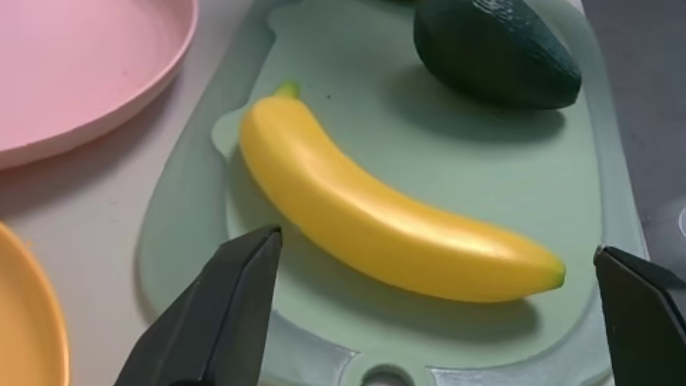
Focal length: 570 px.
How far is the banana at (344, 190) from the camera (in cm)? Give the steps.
Physical size ≈ 13.2 cm
Opposite edges: (241, 123), (511, 299)
Size in the image = √((511 - 241)² + (299 - 123)²) = 322 px
Depth = focal length · physical size / size in the image = 570 · 13.2 / 322 = 23.4 cm
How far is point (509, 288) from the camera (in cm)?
21.3
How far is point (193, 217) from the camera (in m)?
0.24
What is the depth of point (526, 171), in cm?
28.2
